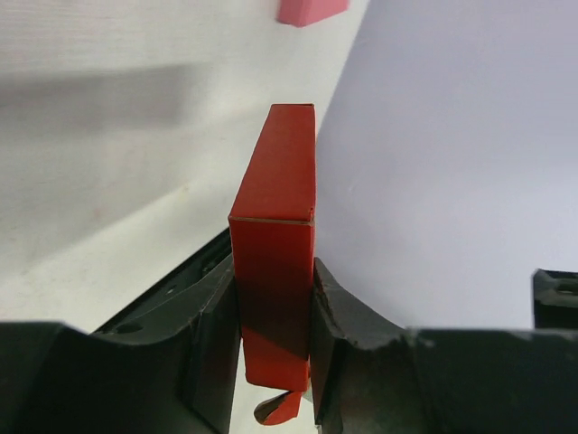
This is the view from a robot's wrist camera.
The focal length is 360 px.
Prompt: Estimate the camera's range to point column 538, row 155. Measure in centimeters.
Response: I'd say 61 centimeters.

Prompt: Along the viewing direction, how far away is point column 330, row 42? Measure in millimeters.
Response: 489 millimeters from the camera.

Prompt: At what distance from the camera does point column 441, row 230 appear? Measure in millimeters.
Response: Point column 441, row 230 sits about 731 millimeters away.

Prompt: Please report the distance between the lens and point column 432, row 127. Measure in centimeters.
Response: Looks like 67 centimeters.

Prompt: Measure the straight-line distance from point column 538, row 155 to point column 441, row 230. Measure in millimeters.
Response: Just about 216 millimeters.

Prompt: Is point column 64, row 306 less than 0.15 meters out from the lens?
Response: no

